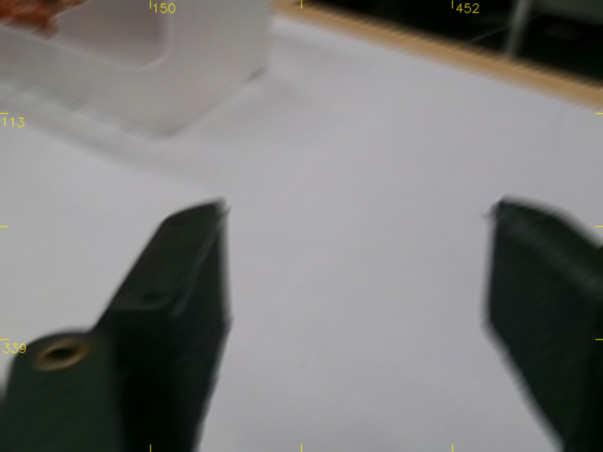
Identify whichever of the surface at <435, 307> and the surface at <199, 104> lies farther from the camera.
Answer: the surface at <199, 104>
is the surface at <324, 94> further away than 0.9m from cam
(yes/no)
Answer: no
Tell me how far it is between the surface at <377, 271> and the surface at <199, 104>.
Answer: 0.174m
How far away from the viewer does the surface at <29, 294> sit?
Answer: 0.271m
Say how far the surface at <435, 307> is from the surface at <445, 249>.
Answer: 0.040m
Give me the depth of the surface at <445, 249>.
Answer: 0.296m
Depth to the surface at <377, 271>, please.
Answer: 0.285m
